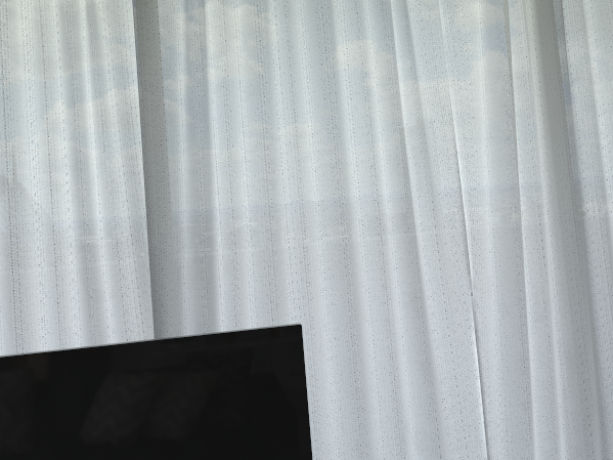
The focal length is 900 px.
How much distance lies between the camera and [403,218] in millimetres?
3179

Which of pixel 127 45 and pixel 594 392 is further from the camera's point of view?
pixel 594 392

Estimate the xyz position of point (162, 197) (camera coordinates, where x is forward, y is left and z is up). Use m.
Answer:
(3.06, 0.49, 0.11)

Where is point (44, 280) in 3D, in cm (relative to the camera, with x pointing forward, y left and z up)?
(308, 88, -16)

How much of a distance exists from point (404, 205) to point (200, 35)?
919 millimetres

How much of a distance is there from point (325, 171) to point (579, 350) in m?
1.10

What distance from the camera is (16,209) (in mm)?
2993

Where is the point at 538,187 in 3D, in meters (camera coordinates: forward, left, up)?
(3.27, -0.84, 0.15)

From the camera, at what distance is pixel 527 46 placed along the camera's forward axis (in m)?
3.25

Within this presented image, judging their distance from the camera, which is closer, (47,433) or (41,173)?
(47,433)

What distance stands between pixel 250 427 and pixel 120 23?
1728mm

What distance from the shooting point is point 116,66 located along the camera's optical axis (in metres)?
3.07

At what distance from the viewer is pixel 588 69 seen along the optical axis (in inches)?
130

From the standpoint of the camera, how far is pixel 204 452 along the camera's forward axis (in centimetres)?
179

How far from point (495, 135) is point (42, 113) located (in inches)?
62.7

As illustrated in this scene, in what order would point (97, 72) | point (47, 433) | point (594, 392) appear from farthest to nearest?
point (594, 392)
point (97, 72)
point (47, 433)

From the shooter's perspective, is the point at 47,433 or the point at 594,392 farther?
the point at 594,392

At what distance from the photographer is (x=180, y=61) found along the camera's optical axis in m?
3.11

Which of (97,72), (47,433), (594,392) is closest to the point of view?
(47,433)

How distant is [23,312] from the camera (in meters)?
3.01

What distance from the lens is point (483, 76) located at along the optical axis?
10.8ft

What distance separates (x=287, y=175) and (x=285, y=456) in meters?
1.48

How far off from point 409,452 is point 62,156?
5.11 feet
